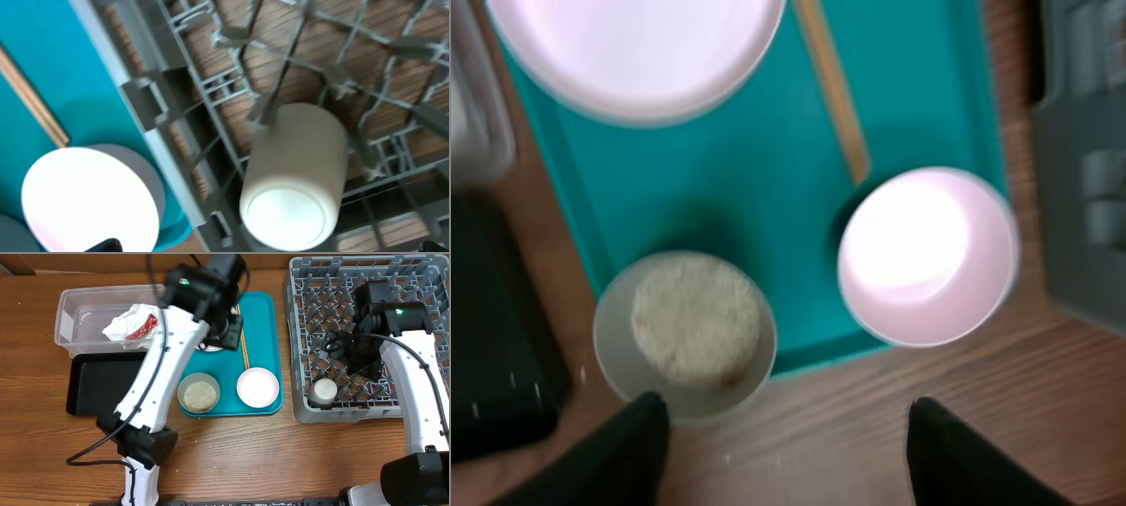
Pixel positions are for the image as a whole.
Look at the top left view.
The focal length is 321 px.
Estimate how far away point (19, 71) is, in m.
0.28
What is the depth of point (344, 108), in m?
0.27
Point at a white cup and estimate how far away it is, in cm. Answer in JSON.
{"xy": [295, 177], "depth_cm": 17.5}
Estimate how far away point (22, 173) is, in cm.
31.8
